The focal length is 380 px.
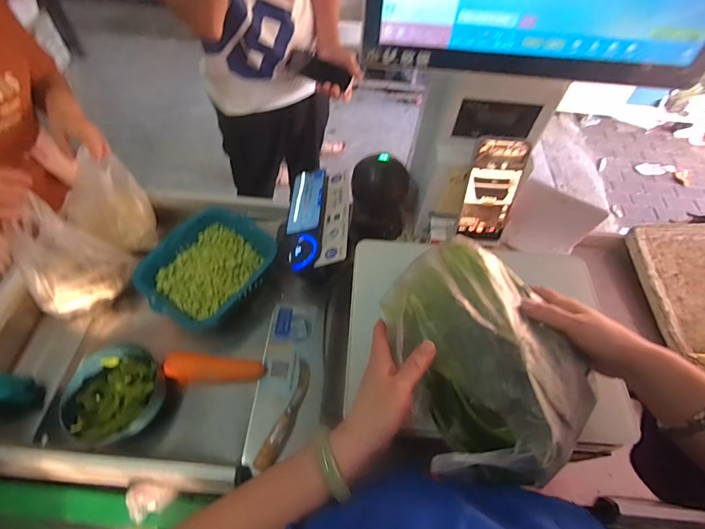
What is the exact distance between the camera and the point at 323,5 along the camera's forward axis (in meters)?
0.987

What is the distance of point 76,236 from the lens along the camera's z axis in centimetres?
70.8

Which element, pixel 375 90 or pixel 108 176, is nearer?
pixel 108 176

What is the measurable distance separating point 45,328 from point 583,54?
3.395 feet

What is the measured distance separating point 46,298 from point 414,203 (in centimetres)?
71.8

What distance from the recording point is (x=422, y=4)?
1.238 ft

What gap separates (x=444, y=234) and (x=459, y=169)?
0.111m

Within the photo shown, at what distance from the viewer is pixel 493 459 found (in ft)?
1.073

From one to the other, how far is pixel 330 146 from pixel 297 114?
1.167 m

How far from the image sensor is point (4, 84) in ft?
2.118

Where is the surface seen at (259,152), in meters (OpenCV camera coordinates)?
(-0.289, -0.351, 1.184)

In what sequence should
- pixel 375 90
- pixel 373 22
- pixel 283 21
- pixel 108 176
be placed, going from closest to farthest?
pixel 373 22
pixel 108 176
pixel 283 21
pixel 375 90

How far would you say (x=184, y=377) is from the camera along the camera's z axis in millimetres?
663

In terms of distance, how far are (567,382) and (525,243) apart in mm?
389

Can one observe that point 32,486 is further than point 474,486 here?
Yes

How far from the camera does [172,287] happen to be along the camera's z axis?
2.407 ft

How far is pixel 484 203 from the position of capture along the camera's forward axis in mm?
554

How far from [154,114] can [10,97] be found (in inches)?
72.64

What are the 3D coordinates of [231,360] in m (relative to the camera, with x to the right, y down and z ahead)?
(-0.212, 0.168, 0.661)

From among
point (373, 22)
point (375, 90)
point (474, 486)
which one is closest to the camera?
point (474, 486)

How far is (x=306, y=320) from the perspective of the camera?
0.726 meters

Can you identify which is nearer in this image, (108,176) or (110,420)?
(110,420)

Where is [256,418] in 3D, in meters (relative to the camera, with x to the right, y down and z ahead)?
(-0.156, 0.249, 0.616)
